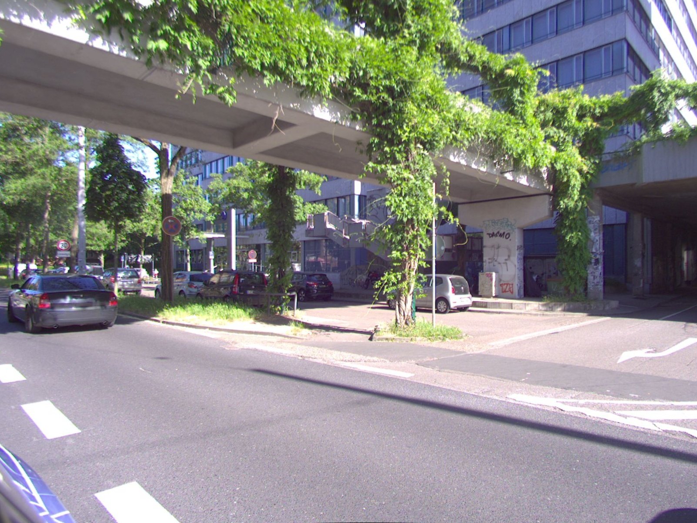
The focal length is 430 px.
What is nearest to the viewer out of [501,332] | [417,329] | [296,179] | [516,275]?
[417,329]

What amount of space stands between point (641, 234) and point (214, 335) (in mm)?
23284

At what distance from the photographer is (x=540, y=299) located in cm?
1843

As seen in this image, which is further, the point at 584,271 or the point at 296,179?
the point at 584,271

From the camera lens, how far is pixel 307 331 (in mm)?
11670

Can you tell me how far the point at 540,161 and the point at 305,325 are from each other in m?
9.78

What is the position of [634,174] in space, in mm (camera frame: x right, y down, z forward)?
(11269, -3325, 16626)

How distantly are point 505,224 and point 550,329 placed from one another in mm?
7857

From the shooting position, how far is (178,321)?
500 inches

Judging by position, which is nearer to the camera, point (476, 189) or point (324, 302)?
point (476, 189)

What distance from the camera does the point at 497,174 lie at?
14.6m

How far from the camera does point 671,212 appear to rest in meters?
26.3

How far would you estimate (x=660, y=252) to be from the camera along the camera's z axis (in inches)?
1073

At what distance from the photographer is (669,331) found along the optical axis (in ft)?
37.9

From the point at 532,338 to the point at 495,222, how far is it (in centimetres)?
981

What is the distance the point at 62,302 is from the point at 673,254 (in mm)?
34263

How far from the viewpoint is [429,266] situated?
1065cm

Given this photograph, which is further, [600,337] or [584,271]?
[584,271]

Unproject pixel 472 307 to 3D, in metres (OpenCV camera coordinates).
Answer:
(5.19, 1.90, 17.98)

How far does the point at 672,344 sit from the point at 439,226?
18.8ft

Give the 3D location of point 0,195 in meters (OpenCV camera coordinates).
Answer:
(-24.91, -4.61, 32.38)

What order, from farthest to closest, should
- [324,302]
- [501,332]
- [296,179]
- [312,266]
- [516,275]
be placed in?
[312,266]
[324,302]
[516,275]
[296,179]
[501,332]

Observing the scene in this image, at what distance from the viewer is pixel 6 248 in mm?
44491
